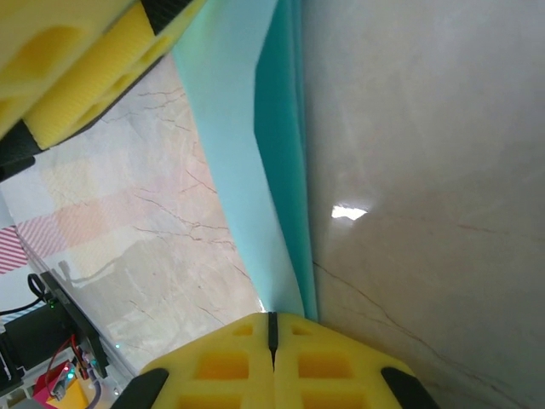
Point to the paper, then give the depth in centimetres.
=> 247,170, 8.1cm
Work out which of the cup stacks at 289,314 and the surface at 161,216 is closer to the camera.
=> no cup stacks in view
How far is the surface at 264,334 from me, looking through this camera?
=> around 7.6cm
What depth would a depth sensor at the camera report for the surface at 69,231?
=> around 27.4cm
